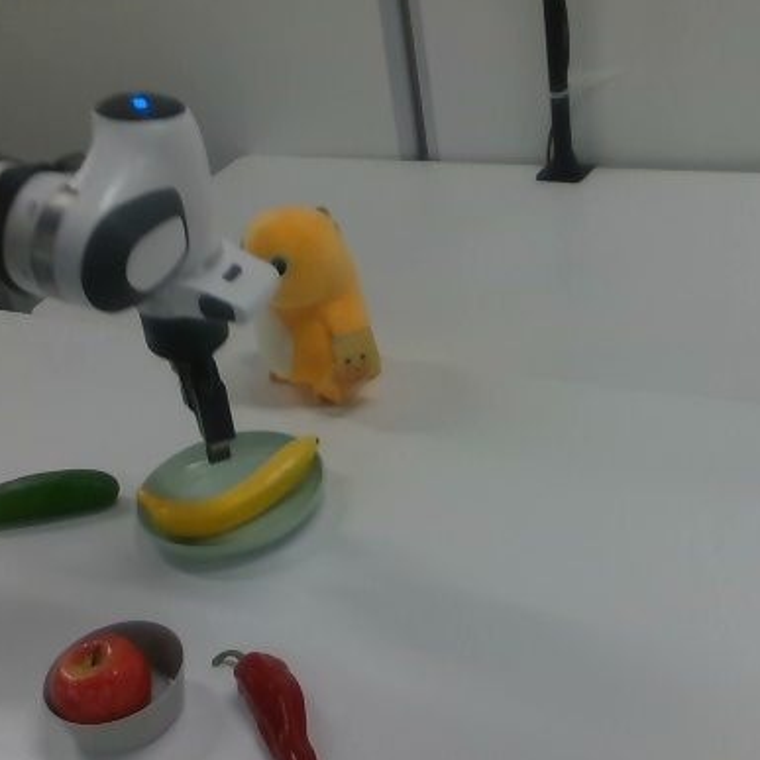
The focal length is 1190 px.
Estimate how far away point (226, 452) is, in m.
1.102
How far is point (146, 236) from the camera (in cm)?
88.2
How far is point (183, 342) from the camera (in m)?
1.031
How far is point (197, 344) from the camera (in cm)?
103.6
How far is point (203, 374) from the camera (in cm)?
106.1
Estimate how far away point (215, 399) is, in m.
1.042
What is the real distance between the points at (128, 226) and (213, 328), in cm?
18.1
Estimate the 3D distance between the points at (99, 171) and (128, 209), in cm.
3.7
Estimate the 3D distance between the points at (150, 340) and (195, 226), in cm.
13.1
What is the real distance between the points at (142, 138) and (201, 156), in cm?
6.2
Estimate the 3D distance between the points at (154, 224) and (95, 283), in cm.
6.2
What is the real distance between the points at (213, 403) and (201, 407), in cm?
1.1
